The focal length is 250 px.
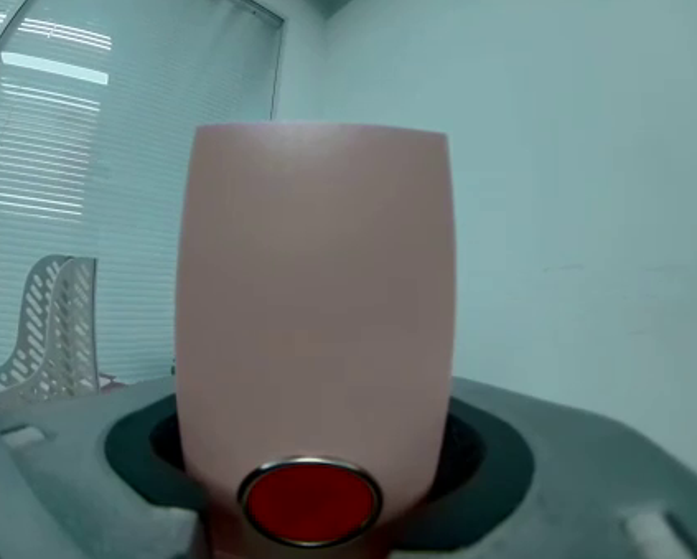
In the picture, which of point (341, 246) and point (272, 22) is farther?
point (272, 22)

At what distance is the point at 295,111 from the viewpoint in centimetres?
93.6

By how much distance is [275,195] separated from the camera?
5.9cm

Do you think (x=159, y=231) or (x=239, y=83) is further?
(x=239, y=83)

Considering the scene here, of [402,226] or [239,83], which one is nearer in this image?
[402,226]

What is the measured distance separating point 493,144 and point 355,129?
0.758 m

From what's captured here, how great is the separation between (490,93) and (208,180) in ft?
2.897

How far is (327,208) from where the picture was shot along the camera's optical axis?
0.061m

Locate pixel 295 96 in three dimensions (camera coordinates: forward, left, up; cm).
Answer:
(93.0, 22.6, 83.1)

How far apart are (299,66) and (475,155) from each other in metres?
0.949

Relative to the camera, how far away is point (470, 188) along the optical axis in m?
0.659

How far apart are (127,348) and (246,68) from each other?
1162mm

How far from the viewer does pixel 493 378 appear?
61.8cm

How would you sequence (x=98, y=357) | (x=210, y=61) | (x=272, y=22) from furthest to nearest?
(x=272, y=22)
(x=210, y=61)
(x=98, y=357)

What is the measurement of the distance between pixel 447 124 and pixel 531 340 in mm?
673

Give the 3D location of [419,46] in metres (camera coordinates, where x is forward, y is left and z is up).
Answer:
(0.718, -0.308, 0.891)

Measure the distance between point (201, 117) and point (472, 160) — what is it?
36.32 inches

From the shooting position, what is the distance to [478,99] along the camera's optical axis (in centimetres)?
61.1

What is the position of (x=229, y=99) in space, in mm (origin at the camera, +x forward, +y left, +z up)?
(745, 452, 694)

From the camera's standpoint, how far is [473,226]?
25.91 inches

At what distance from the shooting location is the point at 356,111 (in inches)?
35.37

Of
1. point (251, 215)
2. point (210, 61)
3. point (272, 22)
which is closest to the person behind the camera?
point (251, 215)

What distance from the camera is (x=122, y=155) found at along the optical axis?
0.512 meters
